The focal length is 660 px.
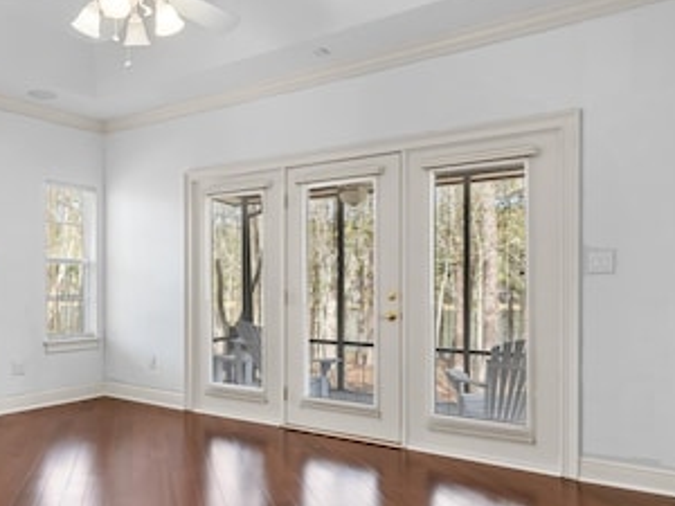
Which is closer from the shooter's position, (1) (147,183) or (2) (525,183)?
(2) (525,183)

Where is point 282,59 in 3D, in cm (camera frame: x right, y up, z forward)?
(-43, 141, 492)

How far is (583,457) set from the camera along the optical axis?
4.22 metres

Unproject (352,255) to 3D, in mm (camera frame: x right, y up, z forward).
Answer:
(72, -22, 5120)

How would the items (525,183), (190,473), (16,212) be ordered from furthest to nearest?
(16,212)
(525,183)
(190,473)

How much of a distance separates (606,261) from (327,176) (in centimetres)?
196

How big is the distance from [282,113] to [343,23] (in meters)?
1.12

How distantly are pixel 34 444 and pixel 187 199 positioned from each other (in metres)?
2.52

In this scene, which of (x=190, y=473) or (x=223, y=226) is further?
(x=223, y=226)

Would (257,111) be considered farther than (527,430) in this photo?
Yes

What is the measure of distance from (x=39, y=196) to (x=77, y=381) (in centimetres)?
180

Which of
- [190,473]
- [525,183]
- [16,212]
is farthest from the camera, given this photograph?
[16,212]

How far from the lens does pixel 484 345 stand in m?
4.63

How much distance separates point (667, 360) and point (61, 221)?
15.9ft

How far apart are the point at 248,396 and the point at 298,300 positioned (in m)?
0.95

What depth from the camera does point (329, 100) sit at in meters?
5.19

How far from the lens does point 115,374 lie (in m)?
6.17

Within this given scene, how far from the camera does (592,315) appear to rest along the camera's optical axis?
4252mm

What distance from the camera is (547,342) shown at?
440 centimetres

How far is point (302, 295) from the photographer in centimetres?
528

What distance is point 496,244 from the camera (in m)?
4.60

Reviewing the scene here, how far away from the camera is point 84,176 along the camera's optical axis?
6.12 metres

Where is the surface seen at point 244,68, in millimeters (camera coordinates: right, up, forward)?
(-736, 1403, 5060)
